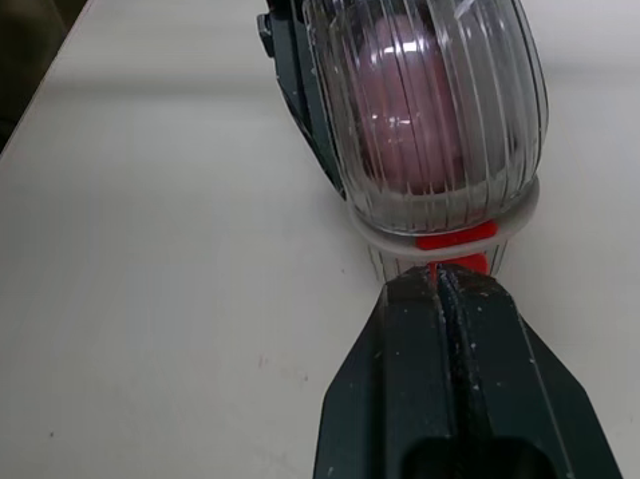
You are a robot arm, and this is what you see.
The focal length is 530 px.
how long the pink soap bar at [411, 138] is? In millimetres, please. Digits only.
36
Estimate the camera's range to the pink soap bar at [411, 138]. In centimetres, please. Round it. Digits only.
11
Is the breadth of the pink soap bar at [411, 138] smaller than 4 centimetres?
yes
